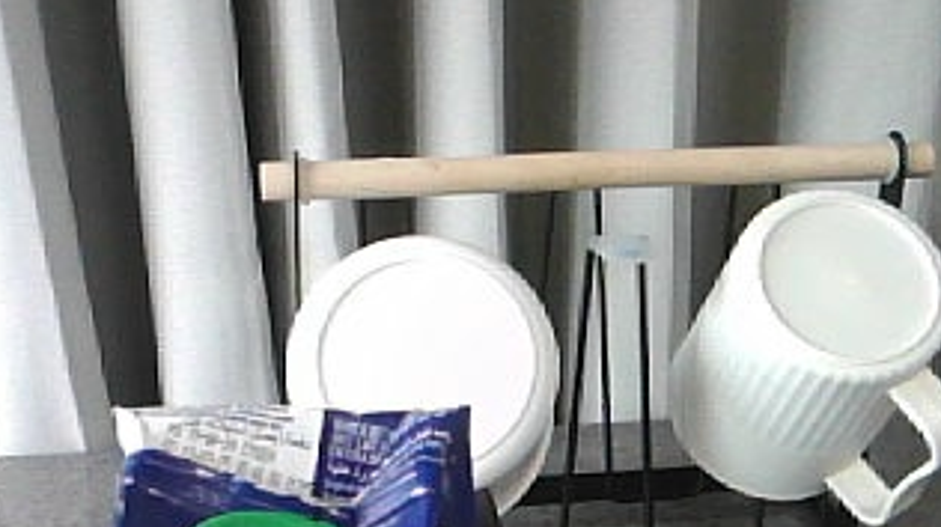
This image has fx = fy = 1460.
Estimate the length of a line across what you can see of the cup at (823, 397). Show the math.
Real span ~ 11.5 cm
Opposite edges: (770, 497), (916, 225)
Span in the image = sqrt((916 - 770)**2 + (497 - 225)**2) = 309 px
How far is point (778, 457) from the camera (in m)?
0.53
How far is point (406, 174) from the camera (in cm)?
52.2
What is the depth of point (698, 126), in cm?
71.9
